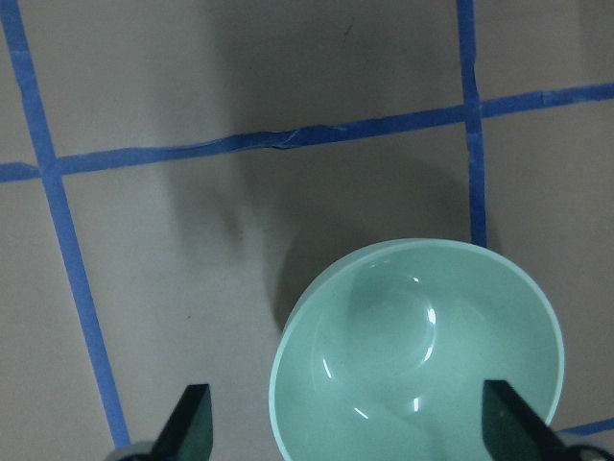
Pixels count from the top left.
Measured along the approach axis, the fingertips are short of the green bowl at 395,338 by 4 inches.
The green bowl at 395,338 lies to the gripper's right.
